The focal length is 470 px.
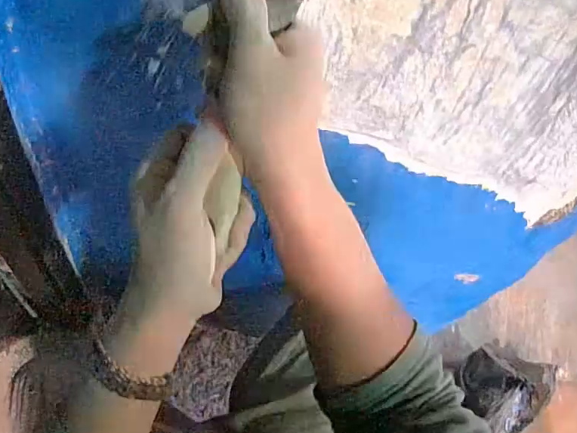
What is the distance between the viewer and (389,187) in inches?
16.77

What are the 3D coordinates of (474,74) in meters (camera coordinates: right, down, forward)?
(0.135, -0.102, 0.307)

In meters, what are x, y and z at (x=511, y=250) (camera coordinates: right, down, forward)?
(0.257, 0.039, 0.494)

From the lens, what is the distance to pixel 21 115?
0.38m

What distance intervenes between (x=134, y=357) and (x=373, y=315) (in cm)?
14.5

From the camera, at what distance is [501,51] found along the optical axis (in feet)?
0.93

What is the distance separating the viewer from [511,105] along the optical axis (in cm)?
32.2

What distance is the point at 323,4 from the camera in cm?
28.0

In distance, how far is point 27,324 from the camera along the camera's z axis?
0.68m

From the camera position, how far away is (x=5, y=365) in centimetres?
67.8

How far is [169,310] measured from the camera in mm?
252

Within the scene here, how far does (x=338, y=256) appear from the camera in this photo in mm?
260

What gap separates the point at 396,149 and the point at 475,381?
1.899 feet

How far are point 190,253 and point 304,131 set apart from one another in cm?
8.9

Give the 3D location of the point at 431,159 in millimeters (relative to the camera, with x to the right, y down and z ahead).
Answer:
(124, -49, 388)
